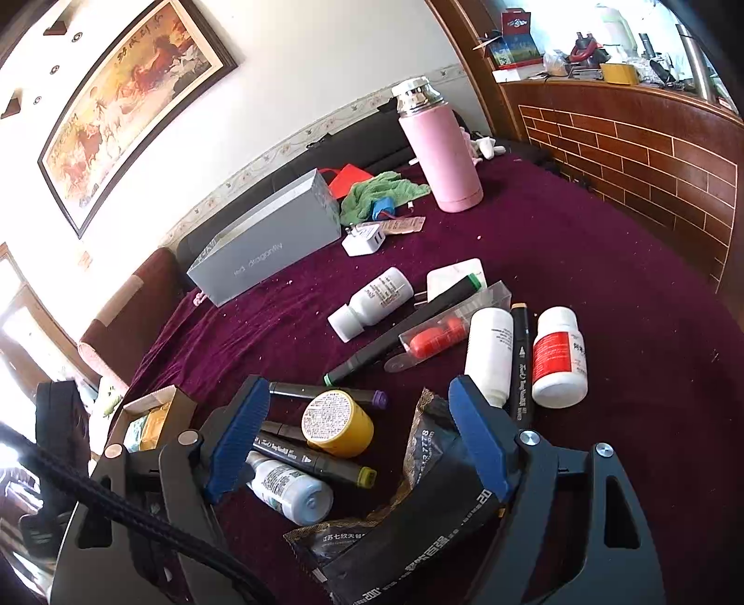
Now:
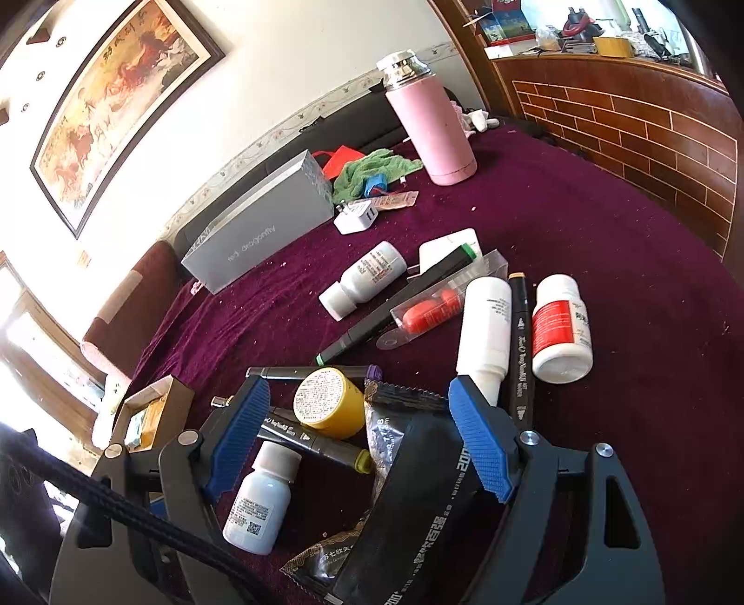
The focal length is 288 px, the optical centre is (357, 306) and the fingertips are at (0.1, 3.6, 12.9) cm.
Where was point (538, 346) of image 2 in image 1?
[538, 374]
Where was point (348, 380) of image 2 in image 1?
[356, 404]
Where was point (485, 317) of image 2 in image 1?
[488, 345]
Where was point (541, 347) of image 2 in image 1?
[540, 375]
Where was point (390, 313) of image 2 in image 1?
[398, 338]
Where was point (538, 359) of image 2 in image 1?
[537, 385]
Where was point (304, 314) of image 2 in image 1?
[310, 333]
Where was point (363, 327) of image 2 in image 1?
[371, 350]
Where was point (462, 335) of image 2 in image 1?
[467, 361]
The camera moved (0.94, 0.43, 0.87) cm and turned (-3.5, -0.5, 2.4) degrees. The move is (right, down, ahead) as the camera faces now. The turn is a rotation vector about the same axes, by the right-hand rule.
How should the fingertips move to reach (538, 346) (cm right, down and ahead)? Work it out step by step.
Same point in image 1: (538, 374)
Lens distortion: too large to triangulate
Depth ≈ 12.3 cm
Right of the camera ≈ 9.1 cm
Down from the camera ≈ 2.1 cm
From the fingertips = (right, down, depth) − fingertips = (9.1, 2.1, 12.3) − (0.1, 3.6, 12.9) = (9.0, -1.5, -0.6) cm
Between the fingers? no
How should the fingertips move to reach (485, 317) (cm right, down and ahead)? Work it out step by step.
Same point in image 1: (488, 345)
Lens distortion: small
With the camera's turn undone = (488, 345) rotated by (3.5, 0.5, -2.4) degrees = (491, 322)
Parallax in x = 491 − 485 = 6 px, too small to triangulate
Depth ≈ 14.9 cm
Right of the camera ≈ 7.1 cm
Down from the camera ≈ 0.6 cm
From the fingertips = (right, down, depth) − fingertips = (7.1, 0.6, 14.9) − (0.1, 3.6, 12.9) = (7.0, -3.0, 2.0) cm
Between the fingers? no
